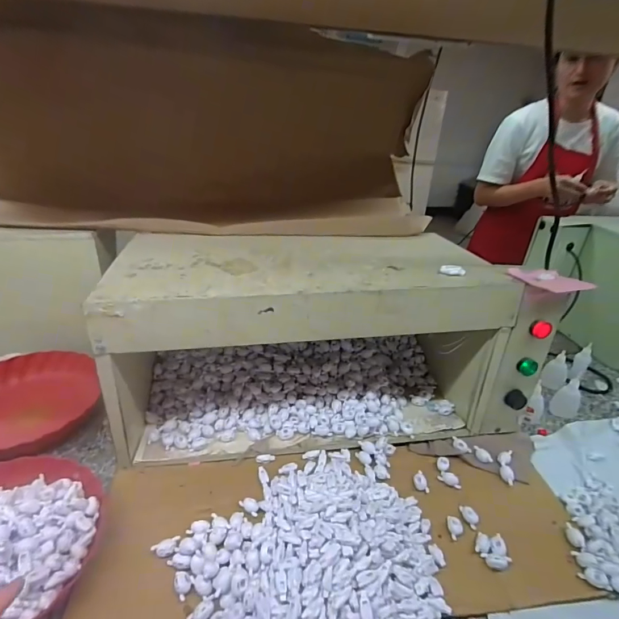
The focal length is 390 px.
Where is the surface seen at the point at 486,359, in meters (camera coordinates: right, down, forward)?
(0.284, 0.080, 0.623)

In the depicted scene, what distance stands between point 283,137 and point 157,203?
32.7 cm

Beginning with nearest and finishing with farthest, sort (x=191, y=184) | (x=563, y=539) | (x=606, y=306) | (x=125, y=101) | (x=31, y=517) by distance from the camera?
(x=31, y=517)
(x=563, y=539)
(x=125, y=101)
(x=191, y=184)
(x=606, y=306)

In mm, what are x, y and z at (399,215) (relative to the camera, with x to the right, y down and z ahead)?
(189, -198, 819)

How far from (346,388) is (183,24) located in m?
0.767

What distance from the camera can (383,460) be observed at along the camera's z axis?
0.619 metres

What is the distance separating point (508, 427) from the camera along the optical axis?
2.223 ft

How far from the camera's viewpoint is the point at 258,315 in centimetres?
51.2

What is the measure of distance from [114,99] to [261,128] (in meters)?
0.300

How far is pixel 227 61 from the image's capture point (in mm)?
812

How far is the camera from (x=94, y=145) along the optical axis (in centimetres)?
80.4

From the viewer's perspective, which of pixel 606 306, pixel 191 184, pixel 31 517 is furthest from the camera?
pixel 606 306

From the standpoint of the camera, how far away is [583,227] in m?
1.033

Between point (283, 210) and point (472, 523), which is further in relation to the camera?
point (283, 210)

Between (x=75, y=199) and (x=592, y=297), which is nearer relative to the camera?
(x=75, y=199)

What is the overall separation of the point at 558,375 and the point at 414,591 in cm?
61.0

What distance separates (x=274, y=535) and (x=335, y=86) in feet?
2.802

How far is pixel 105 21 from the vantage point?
71.2 centimetres

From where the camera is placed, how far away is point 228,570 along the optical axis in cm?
45.0

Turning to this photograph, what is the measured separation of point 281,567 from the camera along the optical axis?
44.8 cm

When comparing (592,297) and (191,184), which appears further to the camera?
(592,297)

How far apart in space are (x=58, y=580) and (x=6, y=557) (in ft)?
0.199

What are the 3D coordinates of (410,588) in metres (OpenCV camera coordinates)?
(0.117, 0.322, 0.450)
